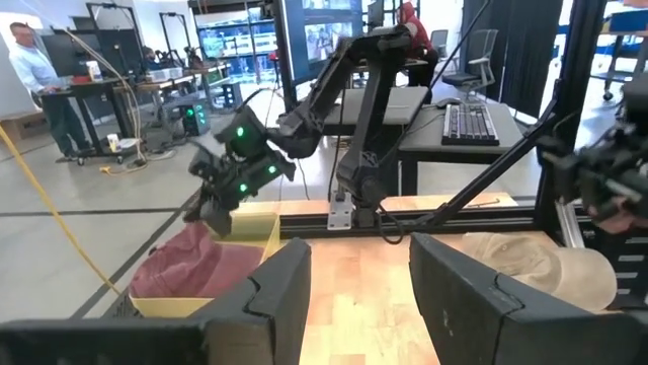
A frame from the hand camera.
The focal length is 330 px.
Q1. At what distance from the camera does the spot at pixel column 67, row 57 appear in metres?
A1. 3.7

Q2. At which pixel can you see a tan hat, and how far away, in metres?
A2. column 532, row 266, 0.5 meters

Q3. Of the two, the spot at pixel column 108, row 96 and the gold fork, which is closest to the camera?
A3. gold fork not visible

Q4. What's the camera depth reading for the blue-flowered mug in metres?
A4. blue-flowered mug not found

